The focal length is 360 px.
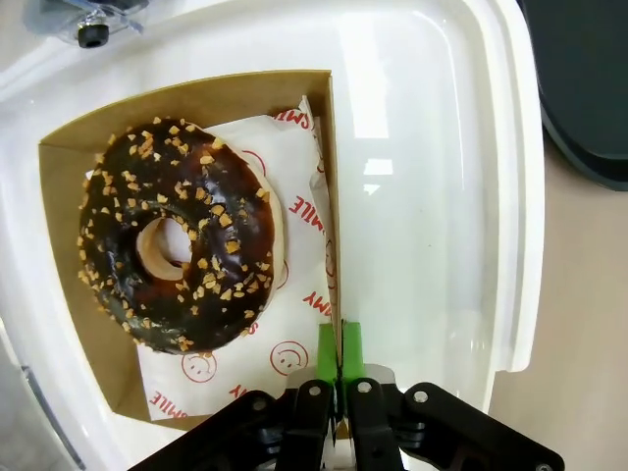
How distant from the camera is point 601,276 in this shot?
0.142 meters

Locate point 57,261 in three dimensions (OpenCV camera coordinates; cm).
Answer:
(-11.5, 0.9, 13.0)

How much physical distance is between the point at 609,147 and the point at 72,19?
232mm

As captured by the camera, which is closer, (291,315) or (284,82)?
(284,82)

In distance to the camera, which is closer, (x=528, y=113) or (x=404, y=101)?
(x=528, y=113)

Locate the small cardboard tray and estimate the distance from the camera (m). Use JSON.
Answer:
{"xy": [195, 94], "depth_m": 0.114}

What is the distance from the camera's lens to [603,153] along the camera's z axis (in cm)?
12.7

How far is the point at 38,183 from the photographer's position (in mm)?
160

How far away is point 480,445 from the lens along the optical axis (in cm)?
7.1

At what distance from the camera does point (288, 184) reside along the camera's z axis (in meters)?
0.138

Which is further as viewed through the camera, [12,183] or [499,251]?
[12,183]

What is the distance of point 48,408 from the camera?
18.5 centimetres

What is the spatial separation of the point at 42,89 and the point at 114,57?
51 mm

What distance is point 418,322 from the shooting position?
152mm

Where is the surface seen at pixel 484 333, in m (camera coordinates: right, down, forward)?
(0.075, 0.041, 0.141)

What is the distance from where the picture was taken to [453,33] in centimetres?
11.5

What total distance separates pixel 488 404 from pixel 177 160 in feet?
0.567

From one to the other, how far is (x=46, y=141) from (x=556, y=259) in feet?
0.788

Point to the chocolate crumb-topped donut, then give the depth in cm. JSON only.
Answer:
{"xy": [231, 245], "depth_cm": 11.5}
